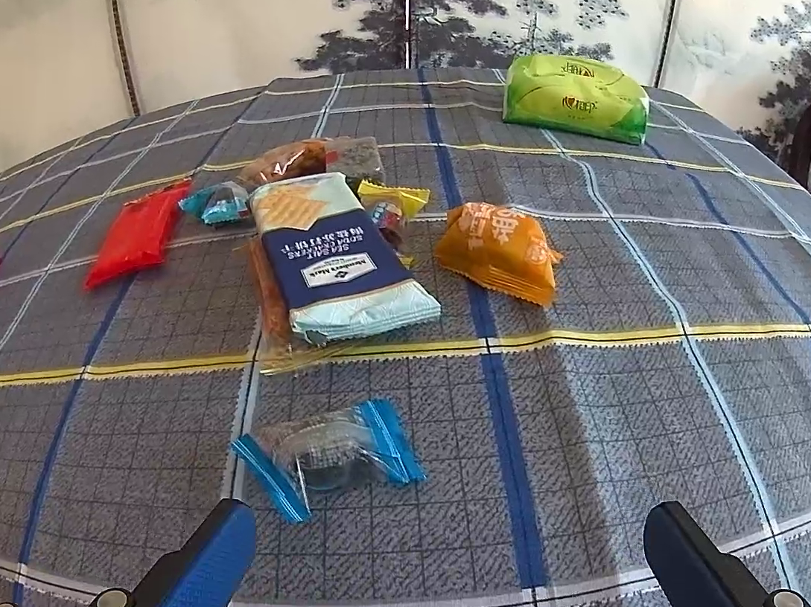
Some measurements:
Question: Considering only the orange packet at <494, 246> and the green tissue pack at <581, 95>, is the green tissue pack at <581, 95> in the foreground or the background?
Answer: the background

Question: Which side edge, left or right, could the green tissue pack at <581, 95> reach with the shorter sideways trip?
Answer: right

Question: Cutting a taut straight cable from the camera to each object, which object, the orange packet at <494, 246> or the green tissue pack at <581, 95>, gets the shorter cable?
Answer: the orange packet

